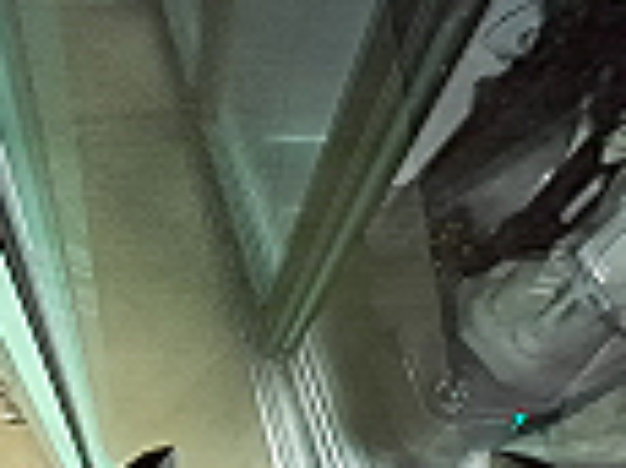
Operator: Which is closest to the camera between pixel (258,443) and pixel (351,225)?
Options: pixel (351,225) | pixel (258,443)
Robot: pixel (351,225)
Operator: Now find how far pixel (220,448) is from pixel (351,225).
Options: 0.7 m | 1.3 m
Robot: 0.7 m
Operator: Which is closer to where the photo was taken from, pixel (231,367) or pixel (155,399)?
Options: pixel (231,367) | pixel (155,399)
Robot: pixel (155,399)
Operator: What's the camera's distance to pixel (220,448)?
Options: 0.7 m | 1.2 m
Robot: 1.2 m
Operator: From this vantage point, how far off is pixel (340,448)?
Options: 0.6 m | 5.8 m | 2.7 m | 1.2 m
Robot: 1.2 m
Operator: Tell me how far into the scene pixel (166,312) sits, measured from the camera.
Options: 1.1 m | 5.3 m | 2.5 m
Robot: 1.1 m
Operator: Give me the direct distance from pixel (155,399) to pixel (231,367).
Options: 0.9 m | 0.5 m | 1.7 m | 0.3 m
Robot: 0.3 m
